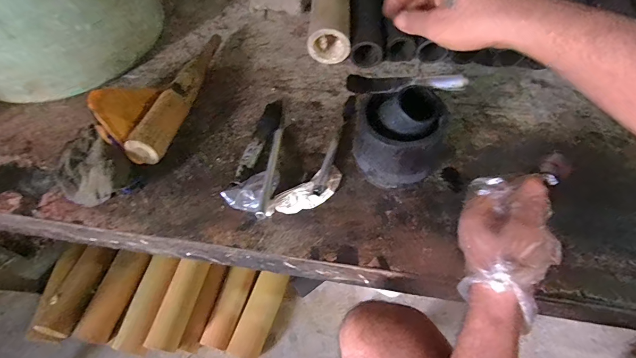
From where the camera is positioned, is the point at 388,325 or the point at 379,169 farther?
the point at 379,169

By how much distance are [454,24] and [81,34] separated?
21.06 inches

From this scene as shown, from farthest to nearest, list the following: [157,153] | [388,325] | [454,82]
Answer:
1. [157,153]
2. [454,82]
3. [388,325]

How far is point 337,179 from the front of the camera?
48.2 cm

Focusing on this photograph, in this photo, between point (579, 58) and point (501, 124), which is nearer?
point (579, 58)

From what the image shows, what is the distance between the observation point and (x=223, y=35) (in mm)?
661

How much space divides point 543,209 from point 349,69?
39.2cm

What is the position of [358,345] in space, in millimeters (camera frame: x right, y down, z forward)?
(41, 168, 352)

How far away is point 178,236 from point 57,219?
0.174m

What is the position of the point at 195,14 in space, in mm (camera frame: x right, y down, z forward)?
(-258, -346, 730)

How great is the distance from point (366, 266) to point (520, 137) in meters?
0.311

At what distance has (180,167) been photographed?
1.682 feet

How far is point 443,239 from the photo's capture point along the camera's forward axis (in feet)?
1.423

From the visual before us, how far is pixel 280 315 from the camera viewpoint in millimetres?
881

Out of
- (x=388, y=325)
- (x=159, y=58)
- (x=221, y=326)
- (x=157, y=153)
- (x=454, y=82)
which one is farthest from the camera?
(x=221, y=326)

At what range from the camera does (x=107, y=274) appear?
0.879 metres

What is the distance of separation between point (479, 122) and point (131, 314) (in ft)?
2.785

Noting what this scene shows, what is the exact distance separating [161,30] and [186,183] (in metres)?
0.355

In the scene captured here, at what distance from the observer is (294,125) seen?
540mm

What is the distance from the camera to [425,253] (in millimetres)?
426

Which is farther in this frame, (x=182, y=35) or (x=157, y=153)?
(x=182, y=35)

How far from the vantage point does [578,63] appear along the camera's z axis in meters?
0.260

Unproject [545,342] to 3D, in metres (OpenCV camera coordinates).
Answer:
(0.561, 0.402, 0.856)
